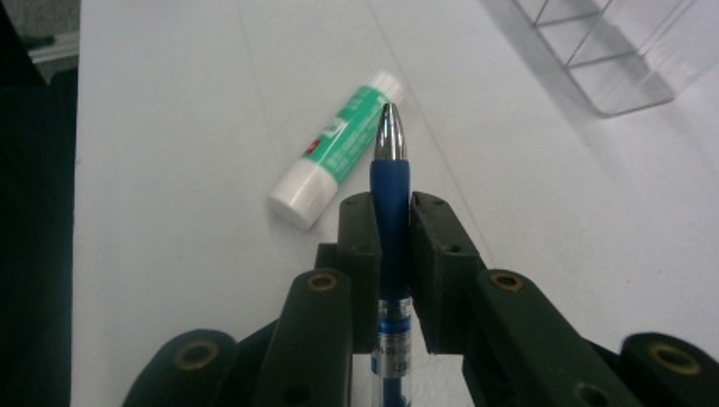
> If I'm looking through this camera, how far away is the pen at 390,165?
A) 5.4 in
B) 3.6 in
B
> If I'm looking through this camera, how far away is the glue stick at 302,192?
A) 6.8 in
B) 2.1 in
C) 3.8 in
A
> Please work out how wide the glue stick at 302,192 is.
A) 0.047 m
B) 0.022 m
B
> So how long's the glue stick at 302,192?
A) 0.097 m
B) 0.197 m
A
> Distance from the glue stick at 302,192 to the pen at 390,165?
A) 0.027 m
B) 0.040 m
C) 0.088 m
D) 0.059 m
C
